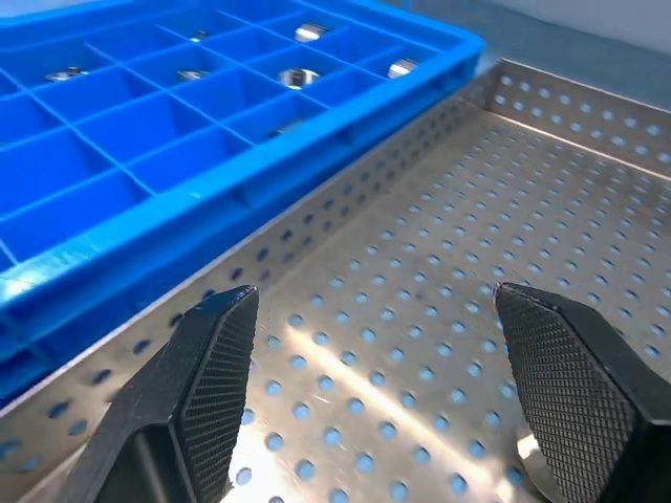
**Question:** Kindly provide the distance between the point at (633, 385) and the point at (68, 340).
A: 17.1 centimeters
B: 37.1 centimeters
C: 7.8 centimeters
**Answer:** A

**Question:** Hey, which is nearer the camera, the point at (68, 340) or the point at (385, 169)?
A: the point at (385, 169)
B: the point at (68, 340)
**Answer:** B

**Question:** For this image, determine the depth of the point at (22, 475).
A: 14.0 centimeters
B: 6.8 centimeters
C: 28.9 centimeters
**Answer:** A

**Question:** depth of the point at (560, 158)
A: 31.4 centimeters
B: 59.1 centimeters
**Answer:** A

**Question:** Depth estimate for the point at (633, 385), please.
A: 3.4 centimeters
B: 6.1 centimeters
C: 1.9 centimeters
D: 10.9 centimeters
**Answer:** B

**Question:** Which of the point at (478, 149) and the point at (131, 403) is at the front, depth-wise?
A: the point at (131, 403)
B: the point at (478, 149)
**Answer:** A

**Question:** What's the length of the vector from the point at (22, 475) to the point at (478, 149)?
A: 6.1 centimeters
B: 18.5 centimeters
C: 10.6 centimeters
D: 32.2 centimeters
**Answer:** D

